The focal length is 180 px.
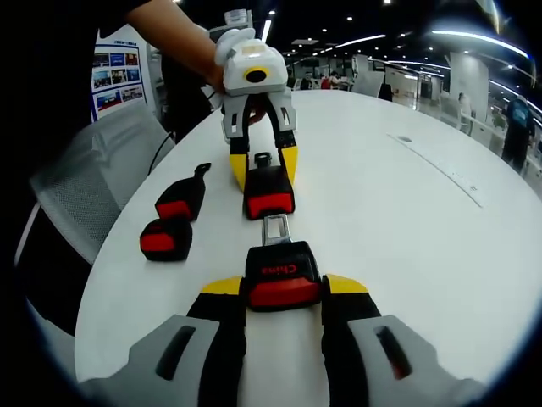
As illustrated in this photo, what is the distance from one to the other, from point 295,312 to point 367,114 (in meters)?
0.68

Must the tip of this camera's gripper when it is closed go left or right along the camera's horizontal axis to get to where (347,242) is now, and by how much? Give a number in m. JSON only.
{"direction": "right", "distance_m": 0.060}

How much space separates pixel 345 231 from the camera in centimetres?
15.8

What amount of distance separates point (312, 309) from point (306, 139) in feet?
1.06

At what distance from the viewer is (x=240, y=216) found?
193 mm

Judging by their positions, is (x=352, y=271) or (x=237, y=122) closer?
(x=352, y=271)

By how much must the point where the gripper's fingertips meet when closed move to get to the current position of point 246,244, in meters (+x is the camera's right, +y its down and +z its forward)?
(-0.032, -0.020, 0.035)

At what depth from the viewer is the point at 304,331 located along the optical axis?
0.09 metres

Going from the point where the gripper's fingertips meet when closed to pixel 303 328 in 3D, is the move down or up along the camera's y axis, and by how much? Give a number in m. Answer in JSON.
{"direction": "down", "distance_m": 0.025}

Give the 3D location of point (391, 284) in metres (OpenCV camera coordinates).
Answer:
(0.091, 0.067, 0.107)

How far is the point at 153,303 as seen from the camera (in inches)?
4.38

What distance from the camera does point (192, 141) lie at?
0.48 m

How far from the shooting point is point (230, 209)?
20.3cm

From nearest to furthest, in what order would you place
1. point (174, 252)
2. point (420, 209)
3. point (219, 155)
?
point (174, 252) → point (420, 209) → point (219, 155)

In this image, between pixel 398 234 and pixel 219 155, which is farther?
pixel 219 155

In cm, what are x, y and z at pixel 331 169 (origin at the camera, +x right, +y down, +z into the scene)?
(8.1, -4.4, 25.0)

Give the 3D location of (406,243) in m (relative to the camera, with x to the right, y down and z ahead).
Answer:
(0.123, 0.042, 0.132)

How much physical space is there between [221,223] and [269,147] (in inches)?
8.14

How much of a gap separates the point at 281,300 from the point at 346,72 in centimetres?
625.2

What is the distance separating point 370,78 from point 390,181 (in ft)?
5.52

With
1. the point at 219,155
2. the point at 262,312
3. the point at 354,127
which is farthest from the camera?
the point at 354,127

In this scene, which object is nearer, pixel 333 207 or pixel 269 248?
pixel 269 248

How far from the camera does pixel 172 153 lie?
0.42 meters

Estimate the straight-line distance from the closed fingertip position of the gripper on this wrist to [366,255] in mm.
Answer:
75

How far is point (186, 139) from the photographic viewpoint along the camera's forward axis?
513mm

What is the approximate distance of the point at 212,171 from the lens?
29.0 cm

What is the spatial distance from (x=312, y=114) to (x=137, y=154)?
1.788 ft
